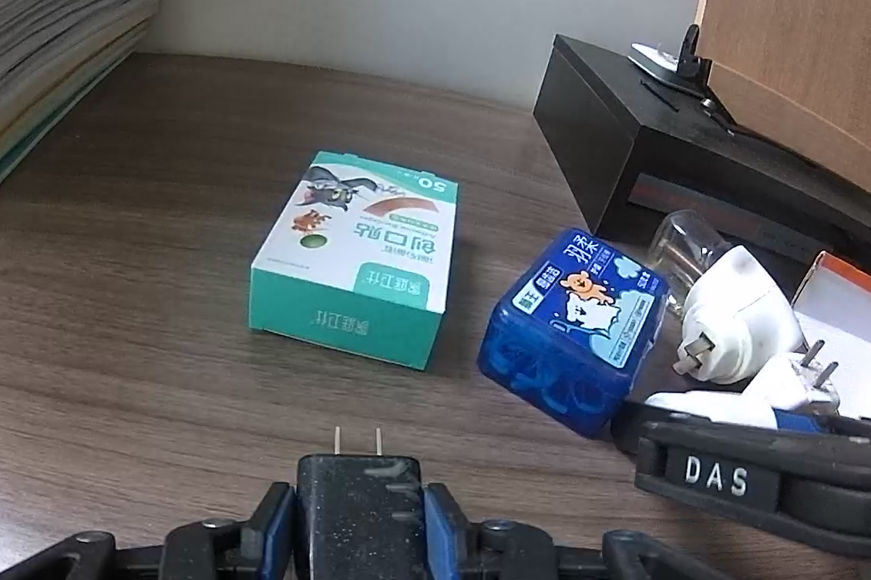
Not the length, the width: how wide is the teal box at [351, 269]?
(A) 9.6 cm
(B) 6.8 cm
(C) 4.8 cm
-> B
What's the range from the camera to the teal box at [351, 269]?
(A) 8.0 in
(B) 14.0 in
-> A
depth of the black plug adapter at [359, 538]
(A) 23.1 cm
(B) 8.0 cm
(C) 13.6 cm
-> C
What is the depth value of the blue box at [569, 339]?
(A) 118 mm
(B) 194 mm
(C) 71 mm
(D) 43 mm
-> B
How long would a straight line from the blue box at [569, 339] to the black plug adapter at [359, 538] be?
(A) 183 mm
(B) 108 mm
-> B
